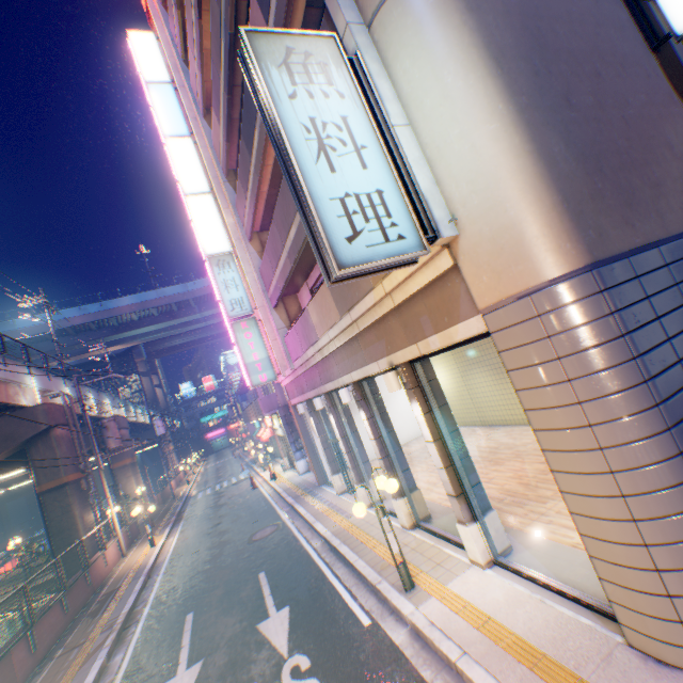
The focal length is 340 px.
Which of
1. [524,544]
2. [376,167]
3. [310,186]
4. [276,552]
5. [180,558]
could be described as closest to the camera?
[310,186]

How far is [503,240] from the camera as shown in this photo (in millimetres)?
4246

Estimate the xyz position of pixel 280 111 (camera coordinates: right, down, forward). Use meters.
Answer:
(-0.74, -2.79, 4.14)

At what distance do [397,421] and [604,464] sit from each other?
15655mm

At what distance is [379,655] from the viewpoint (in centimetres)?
579

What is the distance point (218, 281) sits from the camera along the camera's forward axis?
55.5ft

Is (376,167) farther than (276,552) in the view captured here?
No

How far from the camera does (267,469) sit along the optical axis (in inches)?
1128

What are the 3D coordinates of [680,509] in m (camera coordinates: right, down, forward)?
(3.63, 1.80, 3.66)

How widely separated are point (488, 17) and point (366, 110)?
2062 millimetres

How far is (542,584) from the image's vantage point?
5.61 meters

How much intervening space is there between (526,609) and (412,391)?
3.86 metres

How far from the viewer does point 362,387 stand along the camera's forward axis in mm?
9727

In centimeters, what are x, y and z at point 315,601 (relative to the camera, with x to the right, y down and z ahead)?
(-61, 611, 802)

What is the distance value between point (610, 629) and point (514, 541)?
2548mm

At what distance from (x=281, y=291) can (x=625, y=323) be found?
10.4 meters

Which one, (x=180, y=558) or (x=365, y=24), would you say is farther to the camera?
(x=180, y=558)

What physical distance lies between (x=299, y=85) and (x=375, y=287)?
11.3ft

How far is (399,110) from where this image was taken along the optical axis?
4887 mm

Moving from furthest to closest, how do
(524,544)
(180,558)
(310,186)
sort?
(180,558)
(524,544)
(310,186)

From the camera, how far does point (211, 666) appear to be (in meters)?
7.16

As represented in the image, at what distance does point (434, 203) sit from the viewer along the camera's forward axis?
466 centimetres

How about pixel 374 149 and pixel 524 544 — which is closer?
pixel 374 149
